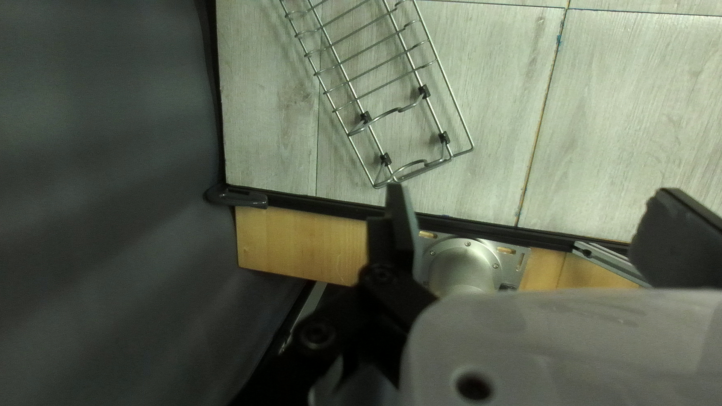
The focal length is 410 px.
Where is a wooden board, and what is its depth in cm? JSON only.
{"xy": [630, 140], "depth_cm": 53.0}
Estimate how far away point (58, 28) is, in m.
0.390
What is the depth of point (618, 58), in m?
0.500
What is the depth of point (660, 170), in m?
0.535
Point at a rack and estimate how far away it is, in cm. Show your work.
Pixel: (344, 43)
Endpoints: (326, 97), (436, 51)
Apparent span = sqrt((436 - 326)^2 + (97 - 51)^2) = 119 px
True span: about 16.6 cm
Depth = focal length * true span / apparent span = 410 * 16.6 / 119 = 57.2 cm
